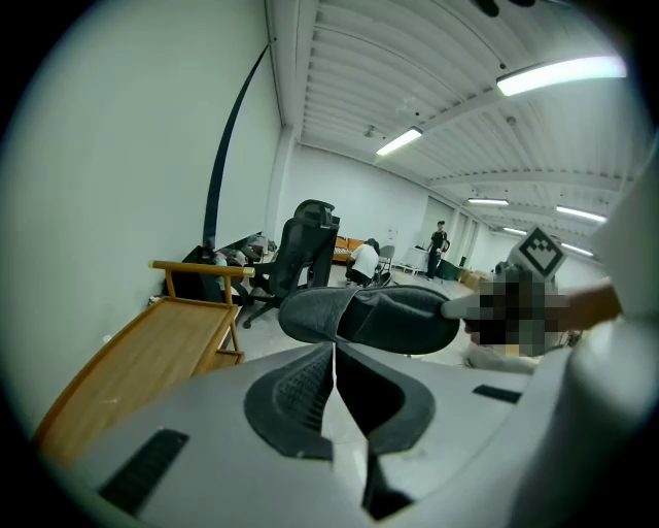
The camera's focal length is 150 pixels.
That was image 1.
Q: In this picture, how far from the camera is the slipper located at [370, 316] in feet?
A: 0.7 feet
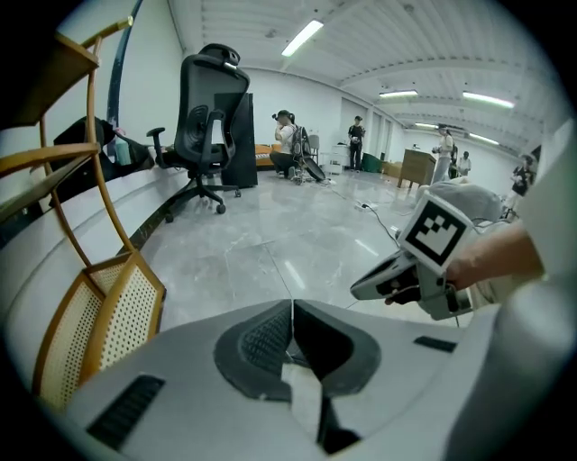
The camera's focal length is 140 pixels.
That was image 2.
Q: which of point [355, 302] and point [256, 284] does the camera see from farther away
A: Point [256, 284]
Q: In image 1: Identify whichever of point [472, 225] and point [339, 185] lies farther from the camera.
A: Point [472, 225]
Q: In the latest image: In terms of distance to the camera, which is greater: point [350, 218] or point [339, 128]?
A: Point [339, 128]
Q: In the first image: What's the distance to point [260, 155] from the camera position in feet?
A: 5.4 feet
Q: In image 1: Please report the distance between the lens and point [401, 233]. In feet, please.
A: 14.3 feet
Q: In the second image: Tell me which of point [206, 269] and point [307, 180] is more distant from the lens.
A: Point [307, 180]
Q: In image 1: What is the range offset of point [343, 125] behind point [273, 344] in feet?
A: 4.3 feet
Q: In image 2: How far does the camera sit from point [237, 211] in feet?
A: 3.1 feet
